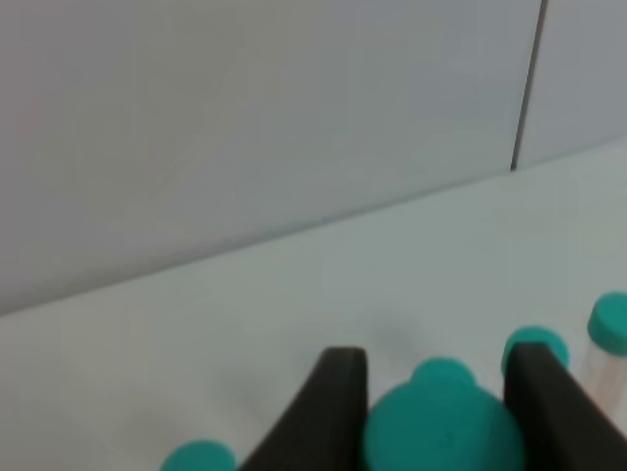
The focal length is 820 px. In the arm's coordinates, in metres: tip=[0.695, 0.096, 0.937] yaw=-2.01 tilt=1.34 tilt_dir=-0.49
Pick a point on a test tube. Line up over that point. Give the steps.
Test tube: at (622, 320)
Spot straight below the gripper: below the picture
Offset right in the picture ≈ 0.074 m
Offset up in the picture ≈ 0.094 m
Picture right, in the arm's axes = (cos(yaw), sin(yaw)) = (cos(-2.01), sin(-2.01)) = (-0.425, -0.905)
Picture up, in the arm's axes = (-sin(yaw), cos(yaw)) = (0.905, -0.425)
Move = offset right * picture right + offset up * picture up = 0.074 * (-0.425, -0.905) + 0.094 * (0.905, -0.425) = (0.054, -0.107) m
Target = tip + move = (0.695, 0.096) + (0.054, -0.107) = (0.749, -0.011) m
Distance to move = sqrt(0.054^2 + (-0.107)^2) = 0.120 m
Lined up before the move (within 0.02 m)? 0.120 >= 0.02, so no
